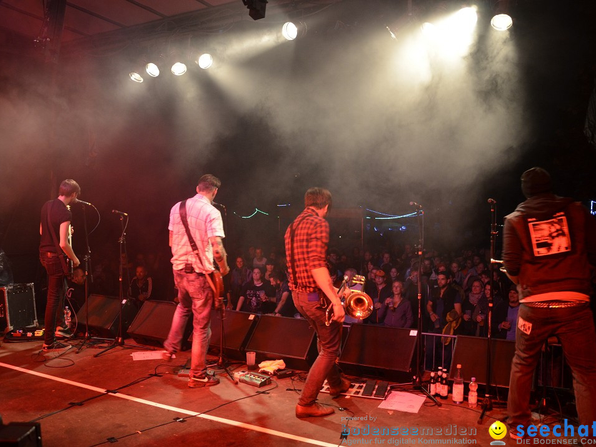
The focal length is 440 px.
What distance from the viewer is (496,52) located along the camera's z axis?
6272 mm

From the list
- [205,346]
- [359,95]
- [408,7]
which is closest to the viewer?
[205,346]

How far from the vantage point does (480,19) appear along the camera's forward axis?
18.7ft

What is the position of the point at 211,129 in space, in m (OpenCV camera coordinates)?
(-1.81, -1.97, 9.12)

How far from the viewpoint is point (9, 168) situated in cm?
760

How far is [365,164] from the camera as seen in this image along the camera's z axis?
32.5 ft

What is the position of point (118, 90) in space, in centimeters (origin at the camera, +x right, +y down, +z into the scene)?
(-342, -253, 829)

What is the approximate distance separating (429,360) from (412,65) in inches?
169

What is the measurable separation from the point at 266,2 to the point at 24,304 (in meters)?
5.92

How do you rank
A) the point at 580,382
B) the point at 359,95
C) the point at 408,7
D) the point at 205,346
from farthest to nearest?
the point at 359,95 → the point at 408,7 → the point at 205,346 → the point at 580,382

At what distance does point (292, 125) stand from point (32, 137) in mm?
4762

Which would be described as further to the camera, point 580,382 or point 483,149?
point 483,149

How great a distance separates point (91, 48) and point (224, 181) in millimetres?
4065

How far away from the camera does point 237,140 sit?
31.7ft

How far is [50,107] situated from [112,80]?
120 centimetres

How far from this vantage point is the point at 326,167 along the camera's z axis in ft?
35.1

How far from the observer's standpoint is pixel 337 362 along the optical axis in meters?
4.67

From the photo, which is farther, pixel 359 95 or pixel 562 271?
pixel 359 95

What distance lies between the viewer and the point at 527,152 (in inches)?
394

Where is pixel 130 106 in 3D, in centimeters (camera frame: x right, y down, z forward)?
(-329, -230, 854)

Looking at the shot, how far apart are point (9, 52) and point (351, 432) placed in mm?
8072

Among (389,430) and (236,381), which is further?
(236,381)

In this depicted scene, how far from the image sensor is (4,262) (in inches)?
307
